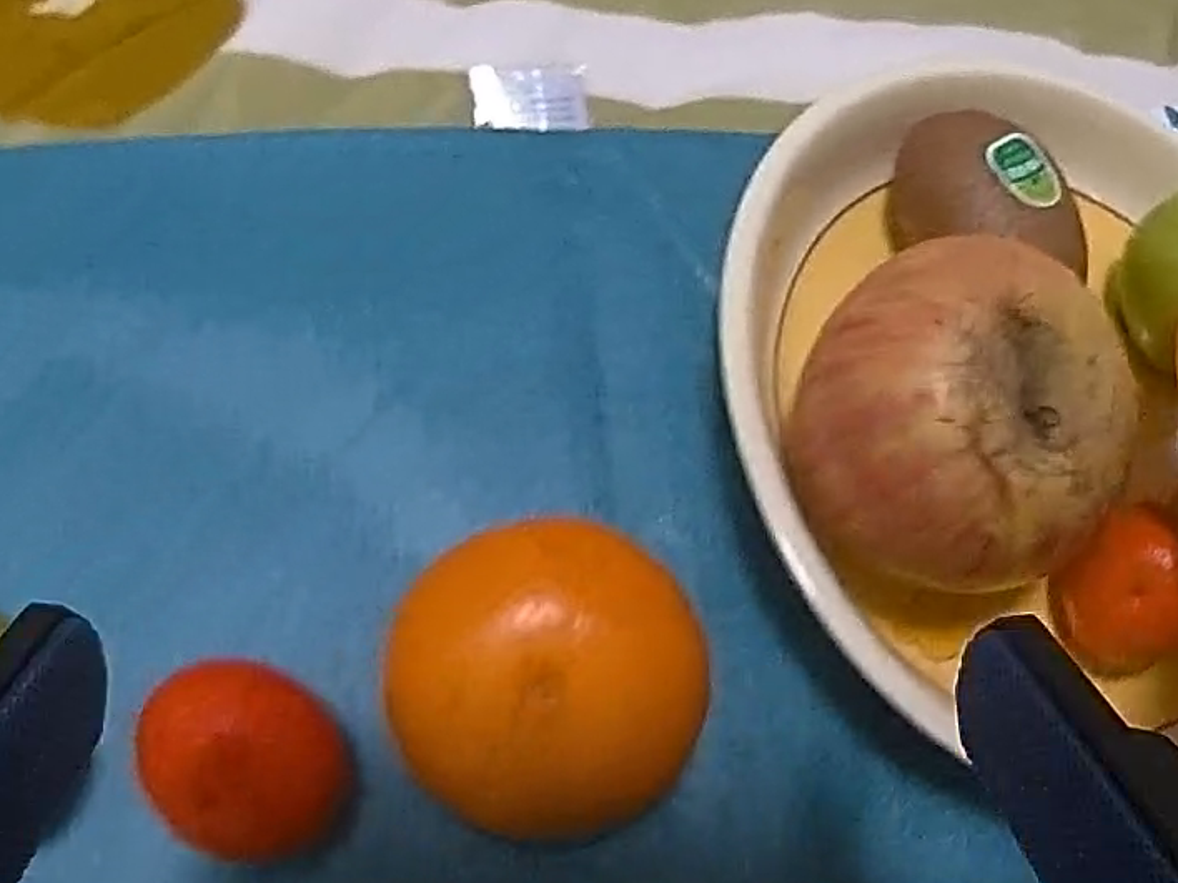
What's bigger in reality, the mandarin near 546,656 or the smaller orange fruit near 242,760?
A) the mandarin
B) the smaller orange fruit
A
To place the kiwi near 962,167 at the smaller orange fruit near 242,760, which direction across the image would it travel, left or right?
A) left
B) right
A
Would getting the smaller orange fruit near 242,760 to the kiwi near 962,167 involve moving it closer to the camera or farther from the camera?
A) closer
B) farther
B
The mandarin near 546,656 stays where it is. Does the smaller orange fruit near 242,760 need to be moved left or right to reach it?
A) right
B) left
A
